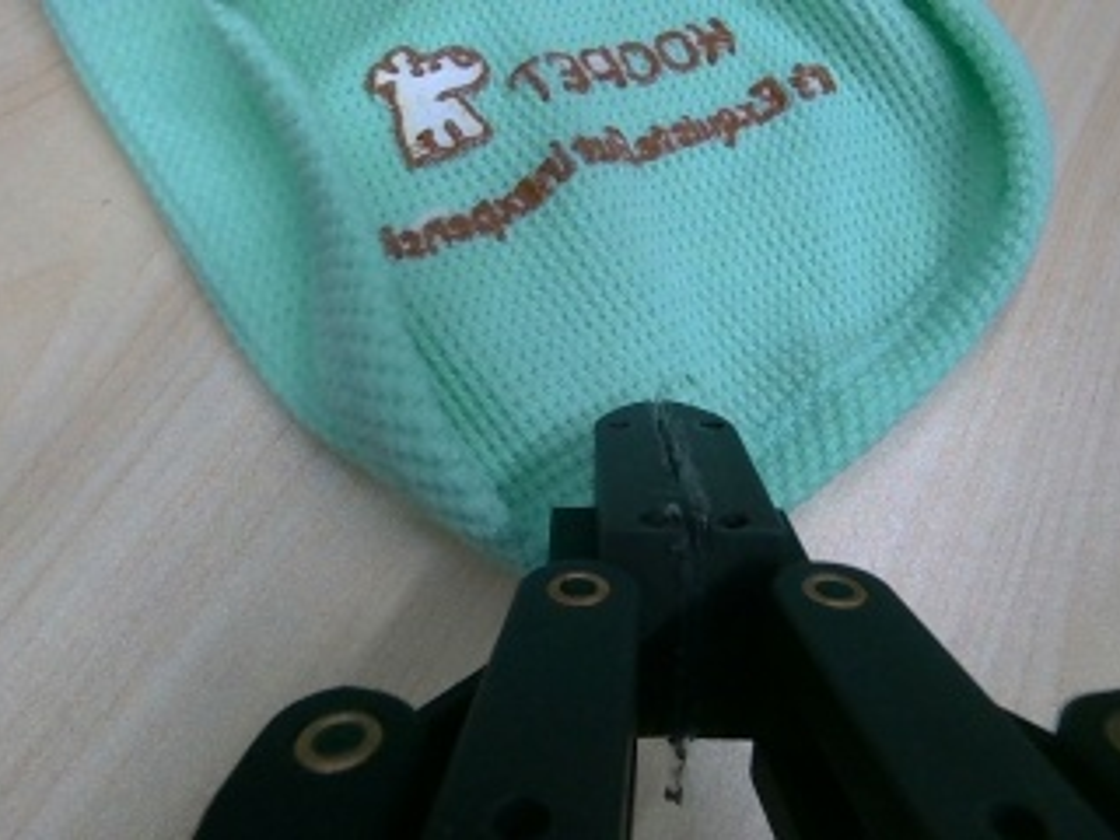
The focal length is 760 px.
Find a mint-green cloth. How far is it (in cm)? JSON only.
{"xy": [537, 215], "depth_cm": 12.5}
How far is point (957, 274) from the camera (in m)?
0.132
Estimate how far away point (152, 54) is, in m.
0.127
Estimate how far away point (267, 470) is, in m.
0.110
